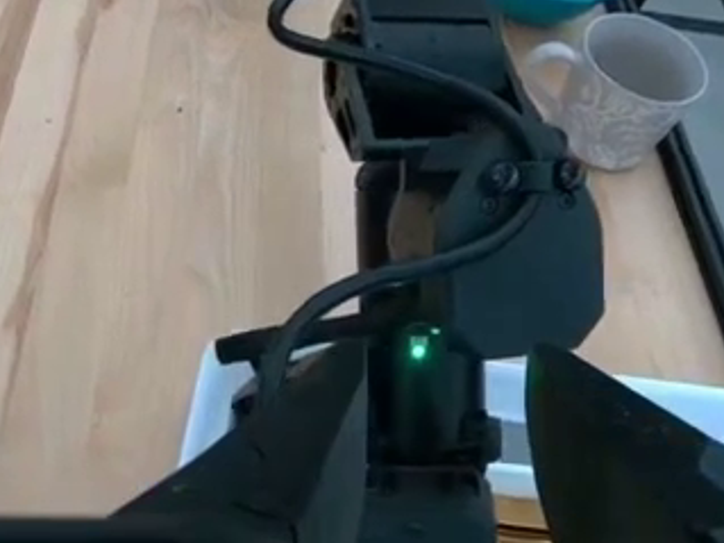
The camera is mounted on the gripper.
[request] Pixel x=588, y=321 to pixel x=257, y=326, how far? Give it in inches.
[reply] approx. 11.2 inches
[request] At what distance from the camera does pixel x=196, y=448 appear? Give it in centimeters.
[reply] approx. 40.1 centimeters
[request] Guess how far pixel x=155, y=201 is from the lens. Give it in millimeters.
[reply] approx. 527 millimeters
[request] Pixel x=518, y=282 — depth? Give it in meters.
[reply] approx. 0.238 meters
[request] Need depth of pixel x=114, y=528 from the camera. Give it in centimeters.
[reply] approx. 3.6 centimeters
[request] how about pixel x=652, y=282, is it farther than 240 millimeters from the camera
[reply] yes
